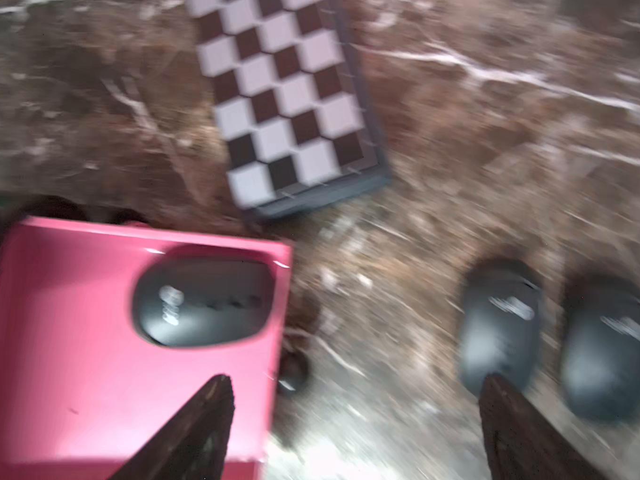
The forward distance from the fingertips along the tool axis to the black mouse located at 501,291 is 4.5 inches.
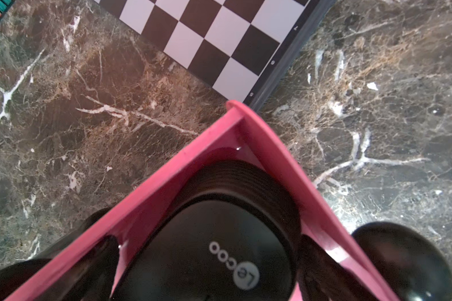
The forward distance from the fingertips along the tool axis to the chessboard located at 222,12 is 4.7 inches.
